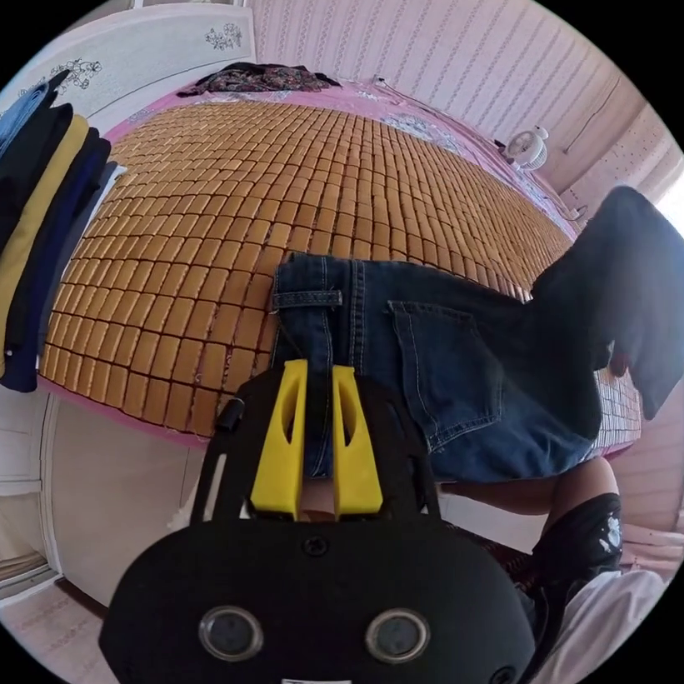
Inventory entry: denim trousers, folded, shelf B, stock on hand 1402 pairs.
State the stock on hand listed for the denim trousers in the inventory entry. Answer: The inventory entry lists 1402 pairs of denim trousers on hand.
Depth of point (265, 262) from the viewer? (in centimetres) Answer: 27.4 centimeters
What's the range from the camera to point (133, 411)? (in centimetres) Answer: 17.9 centimeters
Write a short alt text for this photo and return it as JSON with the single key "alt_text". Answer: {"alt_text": "Fisheye view of a gripper with yellow fingers by a pair of dark blue jeans on a tiled mat, with a stack of folded clothes at the left."}
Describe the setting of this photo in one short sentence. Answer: It is a bedroom with pink patterned walls and a bed covered by a brown tiled mat.
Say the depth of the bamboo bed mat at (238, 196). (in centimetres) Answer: 31.0 centimeters
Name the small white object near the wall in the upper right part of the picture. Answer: A small white fan
